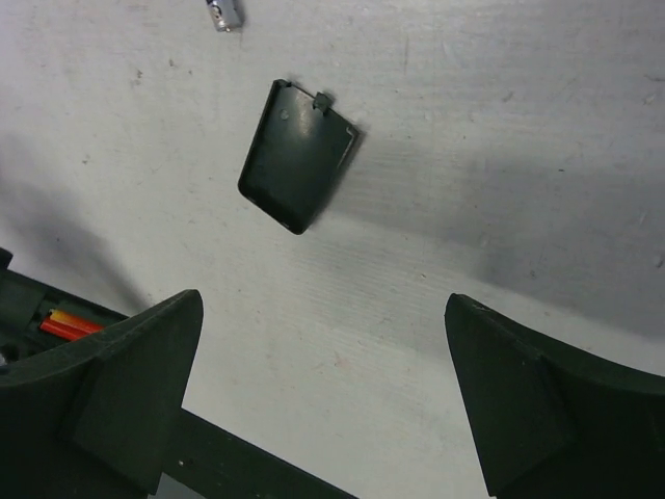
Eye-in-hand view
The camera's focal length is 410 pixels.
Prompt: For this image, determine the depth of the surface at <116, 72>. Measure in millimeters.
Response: 202 millimeters.

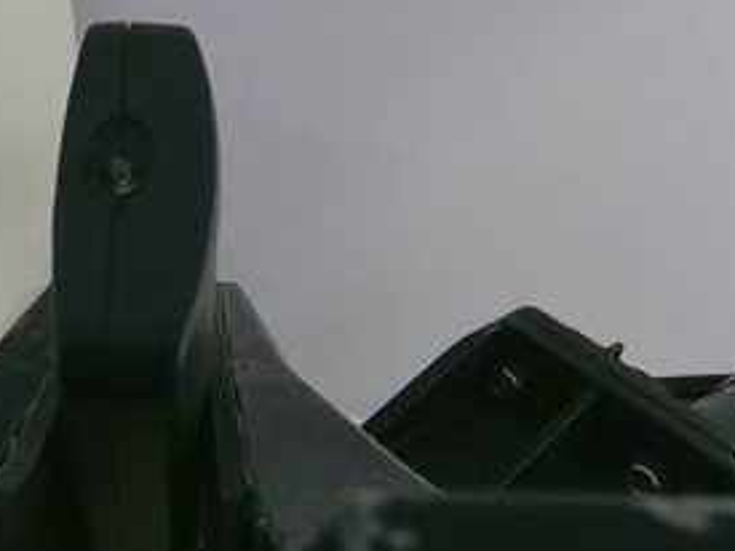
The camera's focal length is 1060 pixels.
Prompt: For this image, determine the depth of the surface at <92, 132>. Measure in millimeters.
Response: 84 millimeters.

